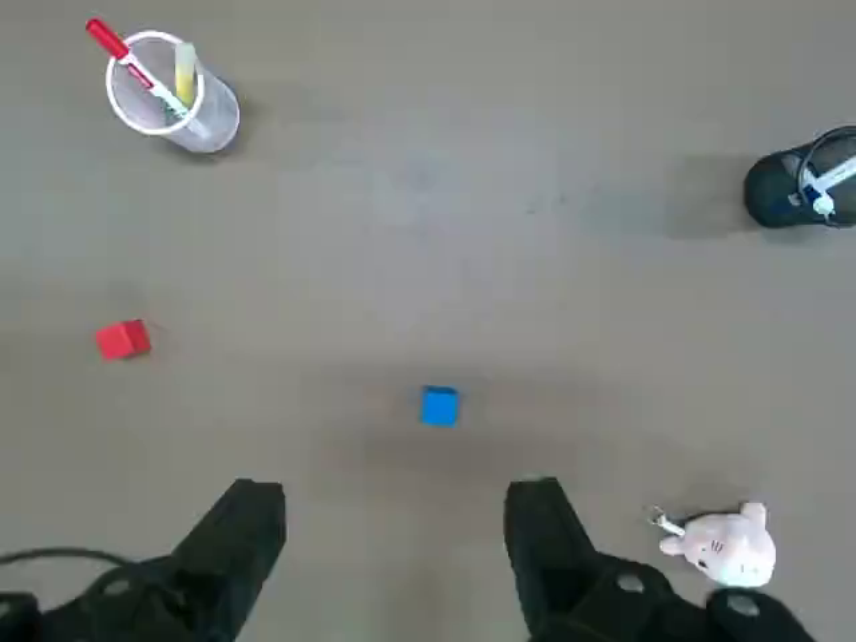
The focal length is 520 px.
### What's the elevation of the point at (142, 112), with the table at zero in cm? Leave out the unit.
7.2

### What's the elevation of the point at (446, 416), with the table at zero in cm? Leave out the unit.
3.2

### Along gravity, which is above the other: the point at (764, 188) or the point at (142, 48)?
point at (142, 48)

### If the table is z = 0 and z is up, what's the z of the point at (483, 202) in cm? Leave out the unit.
0.0

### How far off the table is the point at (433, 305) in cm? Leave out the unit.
0.0

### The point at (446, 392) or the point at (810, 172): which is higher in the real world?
point at (810, 172)

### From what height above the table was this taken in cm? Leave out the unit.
58.4

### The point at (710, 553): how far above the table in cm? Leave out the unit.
4.5

